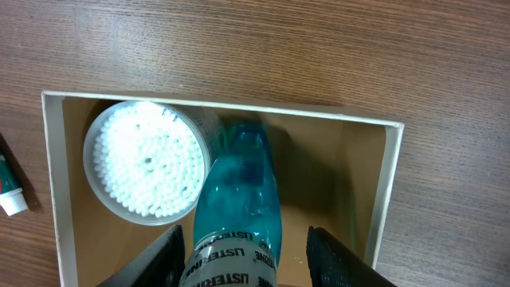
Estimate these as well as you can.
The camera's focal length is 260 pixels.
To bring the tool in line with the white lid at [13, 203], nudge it left.
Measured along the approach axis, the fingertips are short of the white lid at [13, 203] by 133 millimetres.
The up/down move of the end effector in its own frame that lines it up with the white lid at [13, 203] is 89 millimetres down.
